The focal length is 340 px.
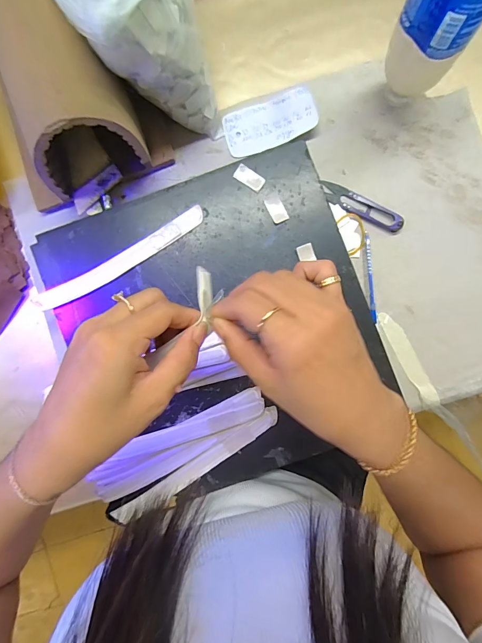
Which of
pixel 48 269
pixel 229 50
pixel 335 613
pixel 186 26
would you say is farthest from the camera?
pixel 229 50

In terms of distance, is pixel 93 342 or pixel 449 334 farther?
pixel 449 334

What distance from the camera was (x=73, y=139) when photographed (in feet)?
1.228

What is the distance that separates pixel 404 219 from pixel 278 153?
15.7 centimetres

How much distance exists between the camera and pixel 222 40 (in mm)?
385

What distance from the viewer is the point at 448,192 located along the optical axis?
1.262 feet

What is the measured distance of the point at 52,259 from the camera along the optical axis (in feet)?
1.153

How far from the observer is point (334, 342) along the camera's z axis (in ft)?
0.631

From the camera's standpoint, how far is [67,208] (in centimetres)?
39.2

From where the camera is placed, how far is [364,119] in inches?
15.28

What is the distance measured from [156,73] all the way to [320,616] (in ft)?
1.342

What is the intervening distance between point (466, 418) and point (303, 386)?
0.490 m

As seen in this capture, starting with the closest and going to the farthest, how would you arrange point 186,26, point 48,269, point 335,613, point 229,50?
1. point 335,613
2. point 186,26
3. point 48,269
4. point 229,50

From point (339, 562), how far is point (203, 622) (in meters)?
0.085

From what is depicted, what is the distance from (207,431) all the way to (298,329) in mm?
190

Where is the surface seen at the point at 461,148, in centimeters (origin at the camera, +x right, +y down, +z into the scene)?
(24.8, -19.4, 38.5)

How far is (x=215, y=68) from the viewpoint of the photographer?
0.392 metres

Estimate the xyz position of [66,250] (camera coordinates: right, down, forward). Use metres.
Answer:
(-0.181, -0.074, 0.352)

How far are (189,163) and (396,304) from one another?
287 mm

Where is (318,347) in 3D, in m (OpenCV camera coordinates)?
(0.042, 0.014, 0.186)

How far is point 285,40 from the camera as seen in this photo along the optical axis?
39.1 centimetres

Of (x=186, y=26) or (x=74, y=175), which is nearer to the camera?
(x=186, y=26)

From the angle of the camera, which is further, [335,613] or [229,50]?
[229,50]
